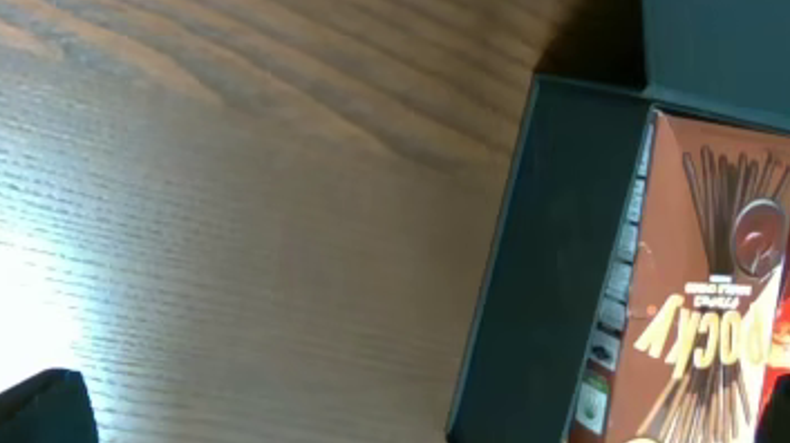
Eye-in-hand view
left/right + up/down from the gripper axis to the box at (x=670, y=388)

9.5 centimetres to the right; 12.8 centimetres down.

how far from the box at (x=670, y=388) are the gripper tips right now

About 21.0 centimetres.

